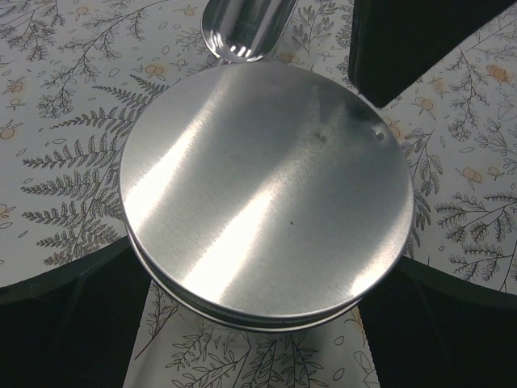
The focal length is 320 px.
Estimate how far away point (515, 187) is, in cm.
22.2
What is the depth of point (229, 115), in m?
0.096
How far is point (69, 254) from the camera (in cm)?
17.0
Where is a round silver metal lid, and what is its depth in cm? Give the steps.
Position in the image: (266, 186)
Endpoints: (122, 198), (412, 191)
Apparent size = sqrt((412 - 122)**2 + (198 - 191)**2) = 290 px
Real size ~ 7.9 cm
Depth = focal length * real size / apparent size = 320 * 7.9 / 290 = 8.7 cm
